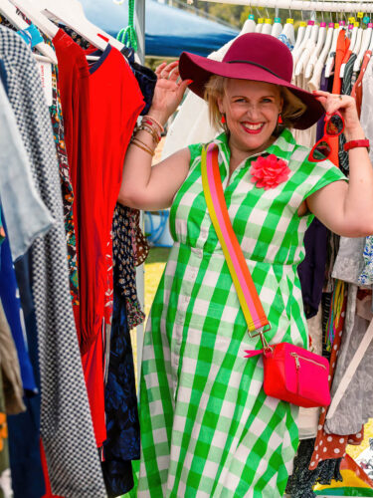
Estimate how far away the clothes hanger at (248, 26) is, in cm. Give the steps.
Edge pixels: (250, 14), (241, 34)
Real span: about 9.7 cm
Span in the image = sqrt((250 - 241)^2 + (34 - 14)^2) = 22 px
Focal length: about 730 px
Distance = focal length * real span / span in the image = 730 * 9.7 / 22 = 321.9 cm
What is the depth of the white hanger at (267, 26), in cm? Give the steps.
Edge pixels: (266, 18), (266, 34)
Real span: about 6.6 cm
Span in the image = 34 - 18 = 16 px
Distance = focal length * real span / span in the image = 730 * 6.6 / 16 = 301.1 cm
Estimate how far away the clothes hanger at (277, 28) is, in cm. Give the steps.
Edge pixels: (279, 17), (275, 36)
Real span: about 8.2 cm
Span in the image = sqrt((279 - 275)^2 + (36 - 17)^2) = 19 px
Distance = focal length * real span / span in the image = 730 * 8.2 / 19 = 315.1 cm
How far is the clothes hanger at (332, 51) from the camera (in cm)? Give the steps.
Edge pixels: (338, 25), (327, 77)
Real span: about 21.7 cm
Span in the image = sqrt((338 - 327)^2 + (77 - 25)^2) = 53 px
Distance = focal length * real span / span in the image = 730 * 21.7 / 53 = 298.9 cm
